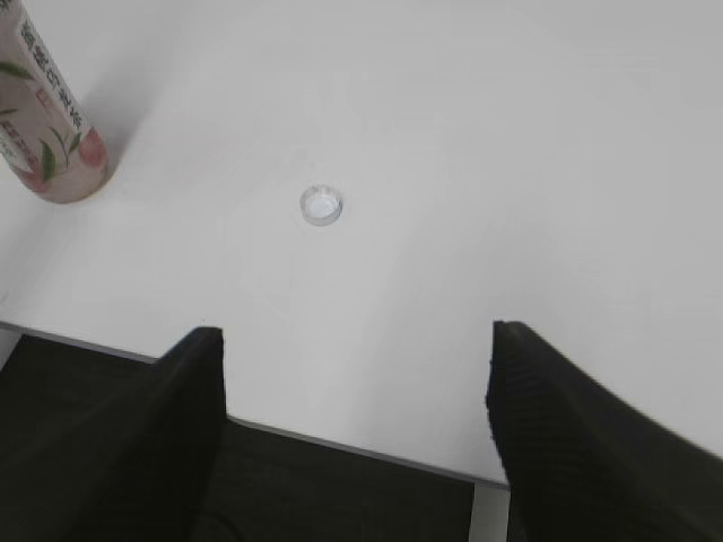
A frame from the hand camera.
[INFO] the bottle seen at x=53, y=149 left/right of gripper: Left
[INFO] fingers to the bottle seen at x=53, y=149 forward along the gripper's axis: 27 cm
